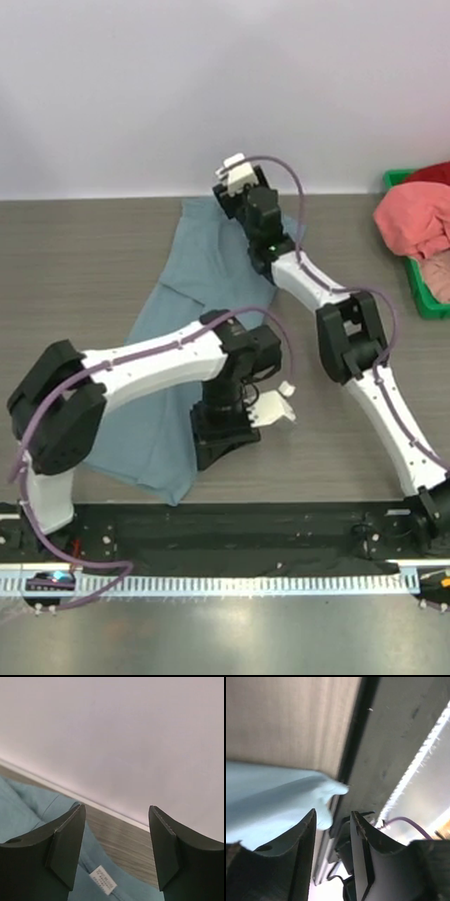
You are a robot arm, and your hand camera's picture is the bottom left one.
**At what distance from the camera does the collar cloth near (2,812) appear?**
0.166 m.

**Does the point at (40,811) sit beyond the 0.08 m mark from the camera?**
Yes.

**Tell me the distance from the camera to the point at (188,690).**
0.126 m.

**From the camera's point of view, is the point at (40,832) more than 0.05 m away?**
Yes.

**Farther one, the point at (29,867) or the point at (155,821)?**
The point at (155,821).

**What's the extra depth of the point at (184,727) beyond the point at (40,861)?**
0.076 m.

